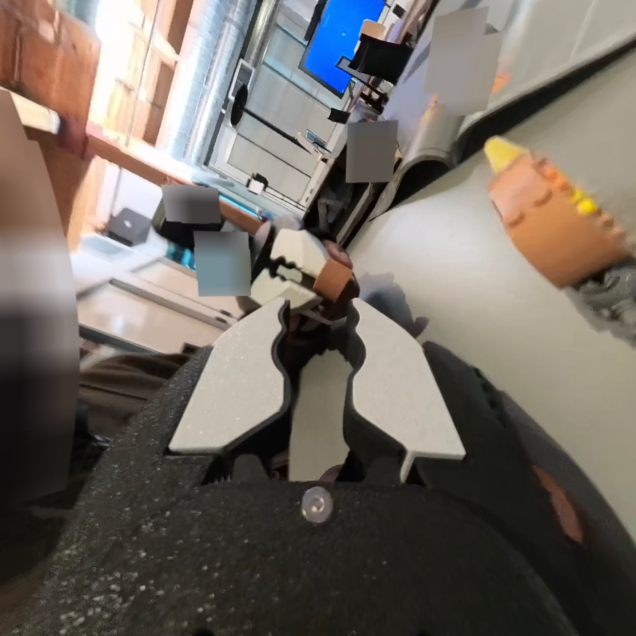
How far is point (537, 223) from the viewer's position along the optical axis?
3.11 inches

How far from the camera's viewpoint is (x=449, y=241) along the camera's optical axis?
198 millimetres

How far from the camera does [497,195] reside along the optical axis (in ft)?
0.327

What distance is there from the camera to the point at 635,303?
0.230 feet

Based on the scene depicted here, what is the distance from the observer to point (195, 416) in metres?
0.070

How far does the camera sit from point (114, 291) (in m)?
3.034

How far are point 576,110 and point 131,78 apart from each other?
199.29 inches

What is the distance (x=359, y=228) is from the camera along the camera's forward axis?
43.5 centimetres

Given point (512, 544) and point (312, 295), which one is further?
point (312, 295)

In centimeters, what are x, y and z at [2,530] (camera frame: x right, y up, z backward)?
(-20.5, -13.8, -17.4)

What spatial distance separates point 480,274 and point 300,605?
0.167 metres

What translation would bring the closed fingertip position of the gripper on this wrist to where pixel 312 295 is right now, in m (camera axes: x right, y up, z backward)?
(-0.003, 0.005, -0.012)

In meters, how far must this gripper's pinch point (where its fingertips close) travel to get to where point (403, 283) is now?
0.118

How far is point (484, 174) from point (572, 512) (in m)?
0.203

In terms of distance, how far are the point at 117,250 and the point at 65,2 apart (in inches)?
94.73

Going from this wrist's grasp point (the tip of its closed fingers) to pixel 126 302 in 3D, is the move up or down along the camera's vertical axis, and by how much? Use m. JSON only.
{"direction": "up", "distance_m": 0.159}

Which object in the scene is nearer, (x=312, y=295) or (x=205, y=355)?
(x=205, y=355)

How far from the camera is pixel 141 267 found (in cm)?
361.3

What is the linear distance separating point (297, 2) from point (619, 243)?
717.3 cm

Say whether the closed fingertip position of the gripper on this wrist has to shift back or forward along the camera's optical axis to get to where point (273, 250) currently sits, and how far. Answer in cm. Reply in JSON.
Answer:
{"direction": "forward", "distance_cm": 7.5}

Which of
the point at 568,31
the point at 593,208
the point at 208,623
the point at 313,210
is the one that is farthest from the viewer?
the point at 313,210

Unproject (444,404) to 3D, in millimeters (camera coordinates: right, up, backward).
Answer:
(36, -24, -75)

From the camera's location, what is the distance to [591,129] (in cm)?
13.0

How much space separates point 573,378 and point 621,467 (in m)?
0.029

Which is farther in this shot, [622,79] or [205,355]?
[622,79]

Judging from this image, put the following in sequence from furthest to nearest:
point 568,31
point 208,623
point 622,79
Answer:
point 568,31
point 622,79
point 208,623

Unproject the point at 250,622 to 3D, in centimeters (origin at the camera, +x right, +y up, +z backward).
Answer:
(-0.9, -4.3, -3.8)
